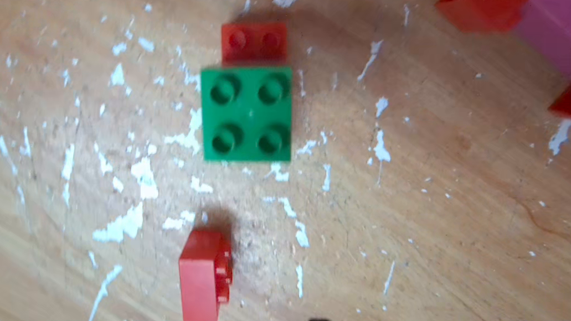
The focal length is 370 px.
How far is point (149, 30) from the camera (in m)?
0.205
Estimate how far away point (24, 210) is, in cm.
23.7
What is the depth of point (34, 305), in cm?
25.1
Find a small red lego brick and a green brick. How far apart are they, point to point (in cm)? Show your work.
Small red lego brick: at (206, 270), depth ≈ 19.6 cm
Green brick: at (247, 107), depth ≈ 12.8 cm
Offset in the image plane ≈ 7.8 cm
Depth offset = 19.6 - 12.8 = 6.8 cm
Distance = √(offset in the image plane² + depth offset²) = √(7.8² + 6.8²) = 10.3 cm
